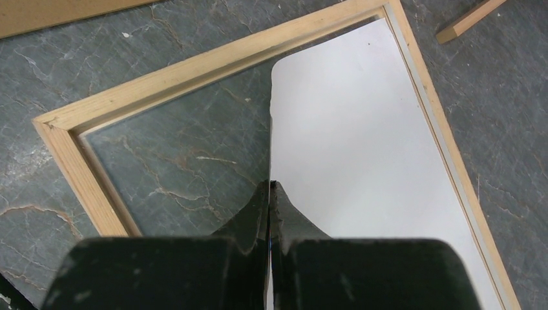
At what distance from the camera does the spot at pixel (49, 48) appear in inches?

7.7 inches, roughly.

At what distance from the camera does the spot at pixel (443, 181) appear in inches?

12.6 inches, roughly.

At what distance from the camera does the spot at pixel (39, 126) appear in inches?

6.9 inches, roughly.

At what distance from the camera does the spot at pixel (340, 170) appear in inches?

10.8 inches, roughly.

